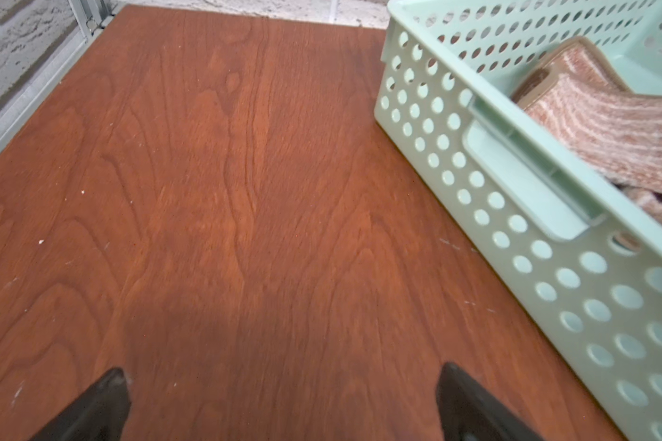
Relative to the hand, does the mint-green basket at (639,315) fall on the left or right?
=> right
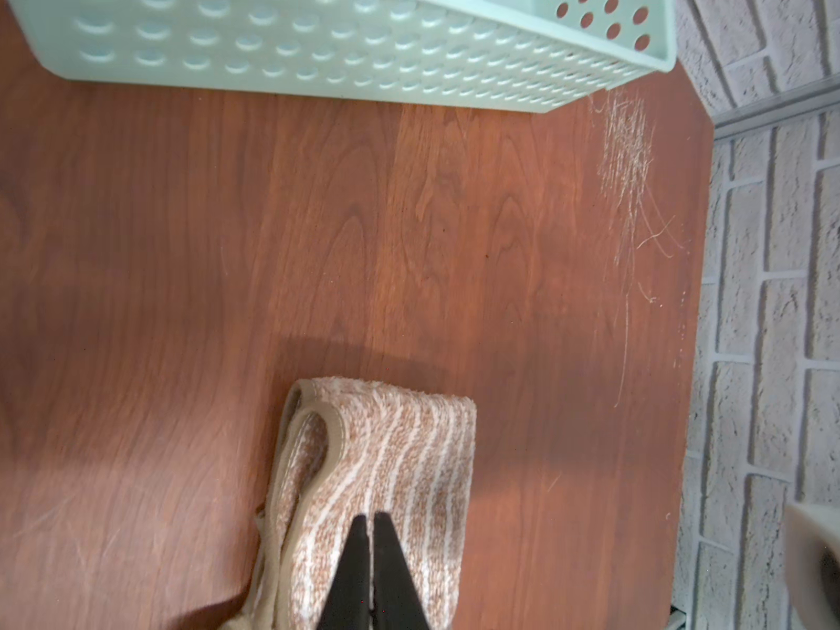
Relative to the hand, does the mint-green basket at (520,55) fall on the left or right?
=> right
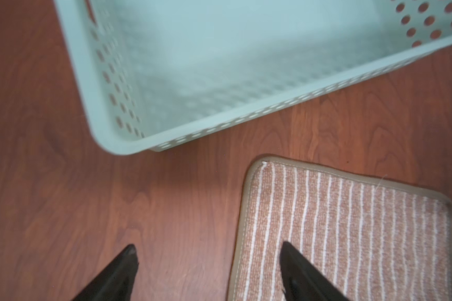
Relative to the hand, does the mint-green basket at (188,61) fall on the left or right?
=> left
